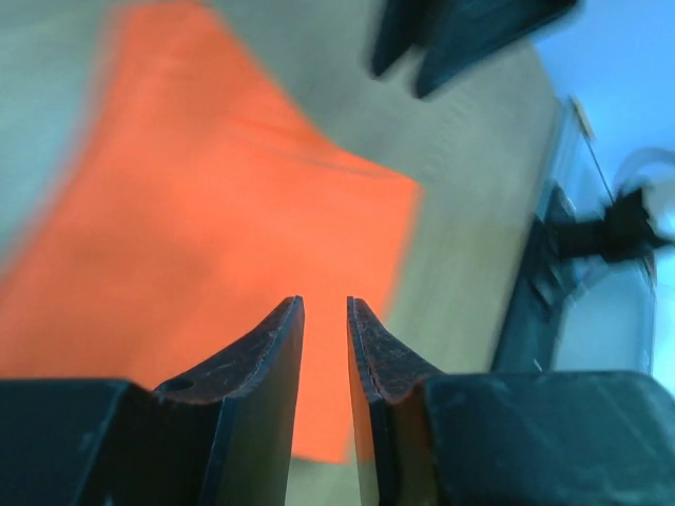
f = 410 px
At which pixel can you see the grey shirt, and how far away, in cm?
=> Not in this picture.
